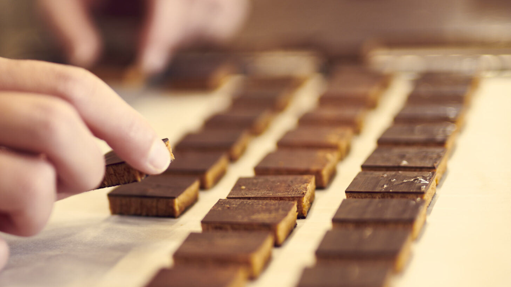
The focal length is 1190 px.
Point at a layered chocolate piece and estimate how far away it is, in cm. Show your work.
Location: (252, 217)
Edges: (205, 216), (296, 218)
Size in the image = √((296 − 205)² + (218 − 216)²) = 91 px
True size ≈ 3.1 cm
Depth = focal length × true size / size in the image = 1190 × 3.1 / 91 = 40.5 cm
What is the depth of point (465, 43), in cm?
59.0
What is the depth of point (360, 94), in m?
0.520
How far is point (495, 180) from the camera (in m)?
0.438
